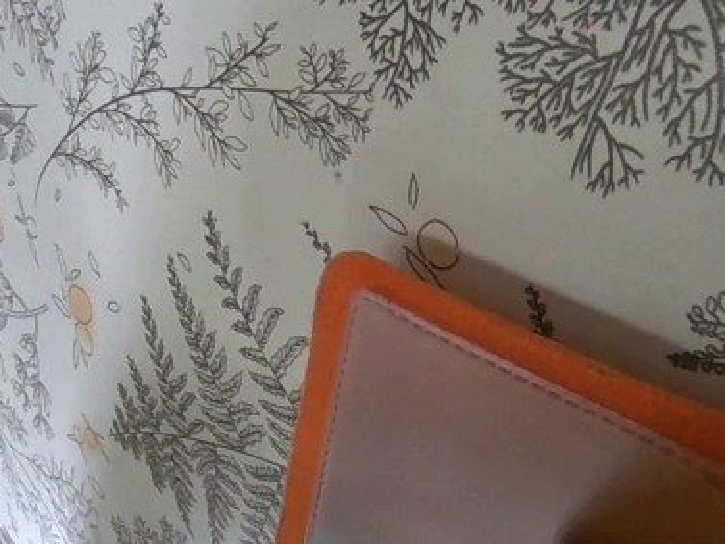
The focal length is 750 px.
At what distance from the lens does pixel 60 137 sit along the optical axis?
0.604 feet

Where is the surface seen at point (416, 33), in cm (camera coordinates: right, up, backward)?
(0.7, 3.2, -10.3)

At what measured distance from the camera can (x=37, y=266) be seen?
21.4 centimetres

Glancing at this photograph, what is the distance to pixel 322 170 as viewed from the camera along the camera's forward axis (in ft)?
0.400

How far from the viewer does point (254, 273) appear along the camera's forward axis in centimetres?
14.1

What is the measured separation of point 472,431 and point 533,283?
0.069 ft

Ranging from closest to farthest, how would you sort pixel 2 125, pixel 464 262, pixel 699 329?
pixel 699 329 → pixel 464 262 → pixel 2 125

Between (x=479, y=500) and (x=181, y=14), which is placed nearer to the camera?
(x=479, y=500)

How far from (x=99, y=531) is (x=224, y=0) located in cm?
17.4

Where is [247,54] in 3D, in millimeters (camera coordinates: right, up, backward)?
(-20, 37, -129)

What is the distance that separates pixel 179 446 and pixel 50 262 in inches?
2.69

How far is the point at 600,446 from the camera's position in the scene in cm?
8.5

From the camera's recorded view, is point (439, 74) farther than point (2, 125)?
No

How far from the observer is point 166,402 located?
177 millimetres

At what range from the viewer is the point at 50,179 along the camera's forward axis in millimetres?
193

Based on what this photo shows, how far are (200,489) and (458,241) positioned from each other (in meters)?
0.103

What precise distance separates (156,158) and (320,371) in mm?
69

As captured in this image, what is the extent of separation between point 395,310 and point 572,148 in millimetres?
29

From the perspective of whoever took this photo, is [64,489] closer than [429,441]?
No

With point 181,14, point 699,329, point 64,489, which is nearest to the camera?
point 699,329

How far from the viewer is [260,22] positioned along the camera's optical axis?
12.4cm

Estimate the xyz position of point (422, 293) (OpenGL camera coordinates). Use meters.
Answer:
(0.008, -0.003, -0.098)

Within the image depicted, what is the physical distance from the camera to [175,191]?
0.503 ft
